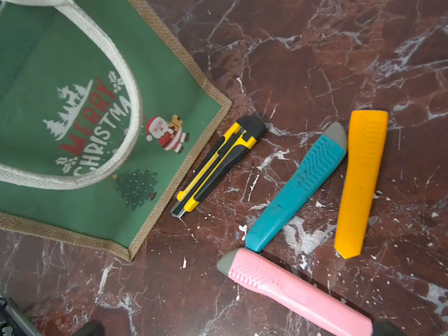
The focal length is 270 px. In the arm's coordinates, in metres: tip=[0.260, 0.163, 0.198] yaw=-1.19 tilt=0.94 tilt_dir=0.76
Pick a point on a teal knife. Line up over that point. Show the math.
Teal knife: at (297, 191)
Spot straight below the gripper: (325, 311)
Offset right in the picture ~ -0.016 m
Offset up in the picture ~ 0.108 m
Picture right, in the arm's axes = (cos(yaw), sin(yaw)) = (cos(-1.19), sin(-1.19)) = (0.372, -0.928)
Picture up, in the arm's axes = (-sin(yaw), cos(yaw)) = (0.928, 0.372)
Move = offset right * picture right + offset up * picture up = -0.016 * (0.372, -0.928) + 0.108 * (0.928, 0.372) = (0.094, 0.055) m
Goal = tip + move = (0.260, 0.163) + (0.094, 0.055) = (0.354, 0.218) m
Distance to move = sqrt(0.094**2 + 0.055**2) = 0.109 m
Lined up already (within 0.02 m)? 0.109 >= 0.02, so no
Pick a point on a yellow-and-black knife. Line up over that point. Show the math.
Yellow-and-black knife: at (218, 164)
Spot straight below the gripper: (325, 311)
Offset right in the picture ~ -0.111 m
Offset up in the picture ~ 0.153 m
Picture right, in the arm's axes = (cos(yaw), sin(yaw)) = (cos(-1.19), sin(-1.19)) = (0.372, -0.928)
Picture up, in the arm's axes = (-sin(yaw), cos(yaw)) = (0.928, 0.372)
Move = offset right * picture right + offset up * picture up = -0.111 * (0.372, -0.928) + 0.153 * (0.928, 0.372) = (0.101, 0.160) m
Goal = tip + move = (0.260, 0.163) + (0.101, 0.160) = (0.361, 0.323) m
Distance to move = sqrt(0.101**2 + 0.160**2) = 0.189 m
Lined up already (within 0.02 m)? 0.189 >= 0.02, so no
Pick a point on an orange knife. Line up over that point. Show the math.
Orange knife: at (360, 182)
Spot straight below the gripper: (325, 311)
Offset right in the picture ~ 0.045 m
Offset up in the picture ~ 0.107 m
Picture right, in the arm's axes = (cos(yaw), sin(yaw)) = (cos(-1.19), sin(-1.19)) = (0.372, -0.928)
Picture up, in the arm's axes = (-sin(yaw), cos(yaw)) = (0.928, 0.372)
Move = offset right * picture right + offset up * picture up = 0.045 * (0.372, -0.928) + 0.107 * (0.928, 0.372) = (0.116, -0.002) m
Goal = tip + move = (0.260, 0.163) + (0.116, -0.002) = (0.376, 0.161) m
Distance to move = sqrt(0.116**2 + (-0.002)**2) = 0.116 m
Lined up already (within 0.02 m)? 0.116 >= 0.02, so no
